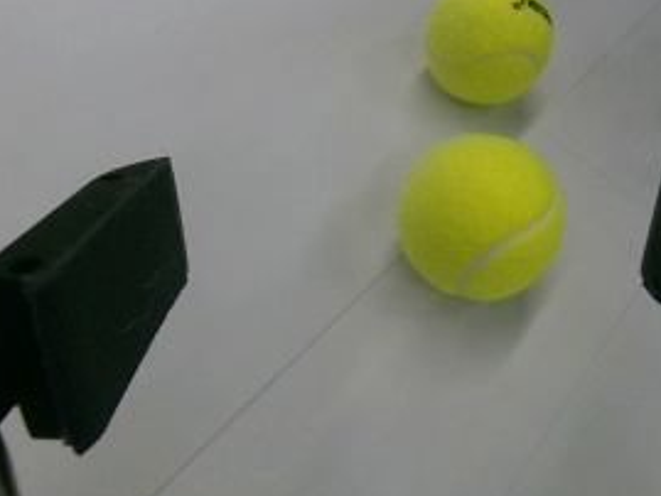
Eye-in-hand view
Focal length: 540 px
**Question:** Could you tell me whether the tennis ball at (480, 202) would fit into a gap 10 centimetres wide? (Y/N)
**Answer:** Y.

